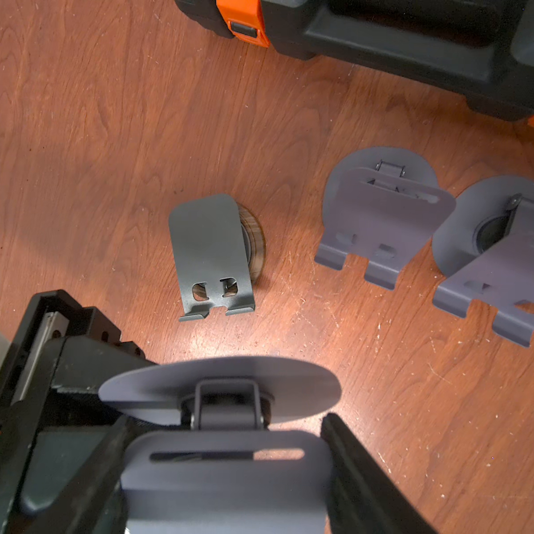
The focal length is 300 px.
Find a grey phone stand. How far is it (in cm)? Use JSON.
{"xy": [385, 204], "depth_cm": 17.4}
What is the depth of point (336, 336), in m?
0.261
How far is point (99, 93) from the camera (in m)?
0.335
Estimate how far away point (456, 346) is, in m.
0.230
